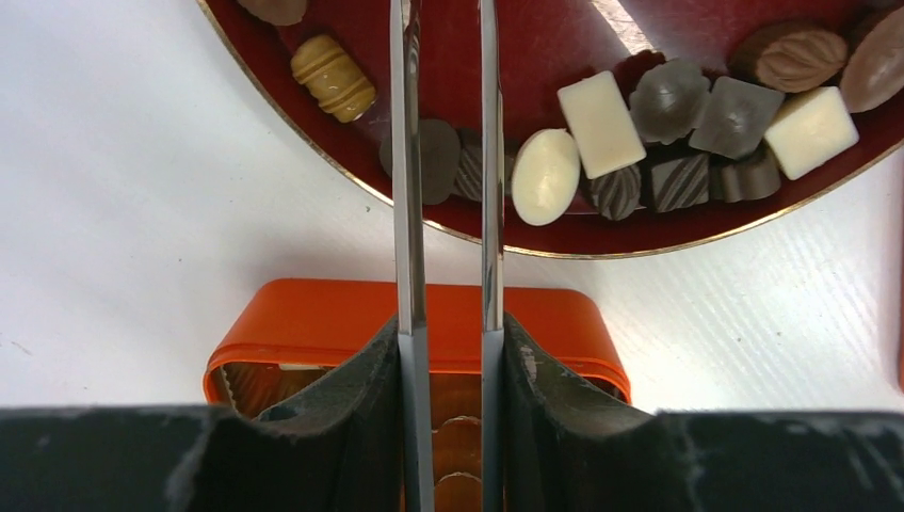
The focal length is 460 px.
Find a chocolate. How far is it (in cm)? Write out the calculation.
Position in the image: (789, 58)
Endpoints: (746, 39), (837, 71)
Span in pixels = sqrt((837 - 746)^2 + (71 - 39)^2) = 96 px
Physical span: about 3.4 cm
Distance from the camera = focal length * physical span / span in pixels = 460 * 3.4 / 96 = 16.3 cm
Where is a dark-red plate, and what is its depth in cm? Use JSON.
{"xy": [566, 37], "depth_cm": 17.5}
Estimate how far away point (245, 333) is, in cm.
19.5
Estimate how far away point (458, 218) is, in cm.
19.1
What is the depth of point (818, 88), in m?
0.172
